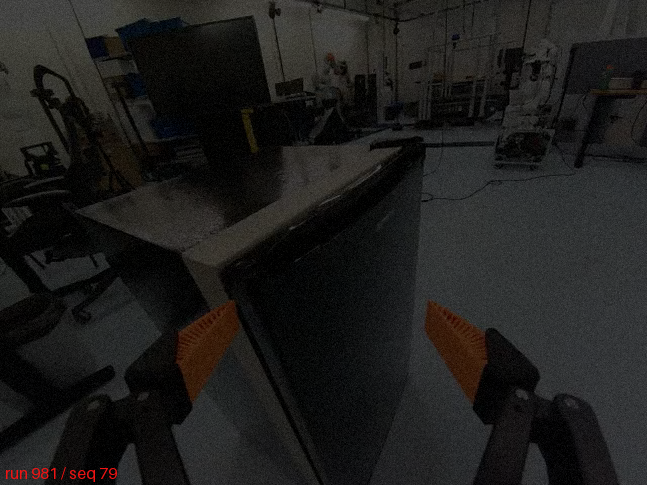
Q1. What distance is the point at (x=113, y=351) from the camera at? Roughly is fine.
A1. Roughly 1.1 m

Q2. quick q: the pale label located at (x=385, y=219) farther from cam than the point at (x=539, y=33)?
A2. Nope

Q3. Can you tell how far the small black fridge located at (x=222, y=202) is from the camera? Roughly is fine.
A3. Roughly 0.3 m

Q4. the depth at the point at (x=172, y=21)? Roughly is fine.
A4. Roughly 2.3 m

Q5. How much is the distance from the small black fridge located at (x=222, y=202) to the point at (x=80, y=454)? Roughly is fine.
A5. Roughly 0.3 m

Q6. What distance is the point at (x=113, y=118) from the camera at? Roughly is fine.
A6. Roughly 3.4 m

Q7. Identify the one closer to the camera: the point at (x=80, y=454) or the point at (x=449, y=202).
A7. The point at (x=80, y=454)

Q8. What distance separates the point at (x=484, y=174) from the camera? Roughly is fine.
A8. Roughly 2.7 m

